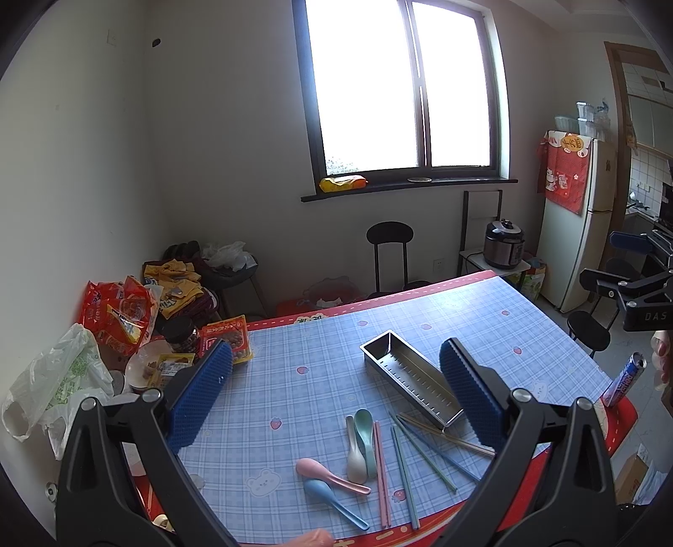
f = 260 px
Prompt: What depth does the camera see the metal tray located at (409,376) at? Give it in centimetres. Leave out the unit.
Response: 54.5

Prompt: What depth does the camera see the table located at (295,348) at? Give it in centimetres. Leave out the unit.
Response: 67.1

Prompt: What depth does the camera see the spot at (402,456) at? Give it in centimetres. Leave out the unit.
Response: 37.7

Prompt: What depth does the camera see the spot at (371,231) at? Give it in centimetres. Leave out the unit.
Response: 134.5

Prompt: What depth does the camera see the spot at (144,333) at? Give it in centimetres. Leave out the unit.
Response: 62.2

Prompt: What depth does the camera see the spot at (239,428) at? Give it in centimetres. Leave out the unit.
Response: 45.8

